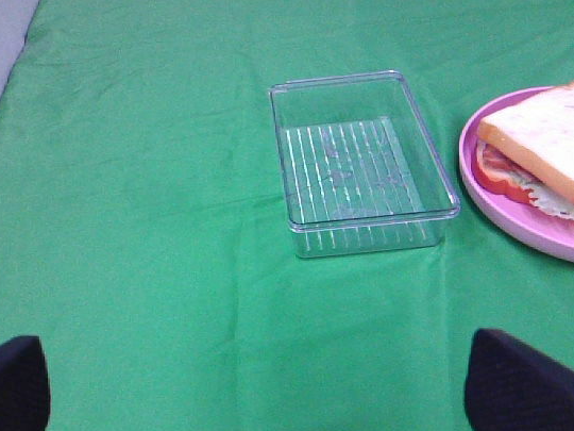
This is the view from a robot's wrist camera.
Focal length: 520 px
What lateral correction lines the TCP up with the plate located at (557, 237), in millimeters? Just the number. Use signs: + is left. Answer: -247
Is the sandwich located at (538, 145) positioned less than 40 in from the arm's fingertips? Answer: Yep.
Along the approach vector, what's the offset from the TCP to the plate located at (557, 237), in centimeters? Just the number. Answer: 29.3
